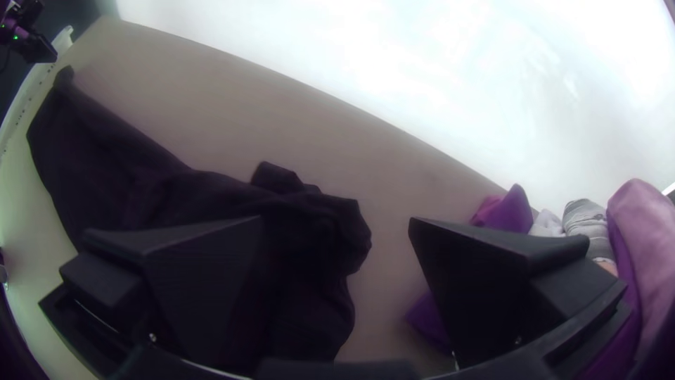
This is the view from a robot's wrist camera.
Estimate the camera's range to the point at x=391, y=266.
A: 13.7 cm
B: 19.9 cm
B
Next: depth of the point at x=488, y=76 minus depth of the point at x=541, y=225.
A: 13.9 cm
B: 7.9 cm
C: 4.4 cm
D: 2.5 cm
A
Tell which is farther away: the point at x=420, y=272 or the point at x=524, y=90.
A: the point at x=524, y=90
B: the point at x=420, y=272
A
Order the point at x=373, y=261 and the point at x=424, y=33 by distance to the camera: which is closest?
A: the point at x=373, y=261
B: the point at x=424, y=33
A
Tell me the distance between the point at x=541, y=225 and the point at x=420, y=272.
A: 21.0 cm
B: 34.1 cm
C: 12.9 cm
C
